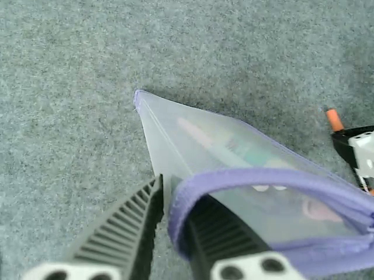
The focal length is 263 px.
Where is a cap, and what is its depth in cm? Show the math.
Location: (334, 119)
Endpoints: (329, 108), (339, 130)
Span in the image = √((339 - 329)² + (130 - 108)²) = 24 px
True span ≈ 3.0 cm
Distance from the camera = focal length × true span / span in the image = 263 × 3.0 / 24 = 32.9 cm
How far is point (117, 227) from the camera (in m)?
0.096
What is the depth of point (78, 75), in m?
0.296
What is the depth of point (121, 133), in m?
0.297
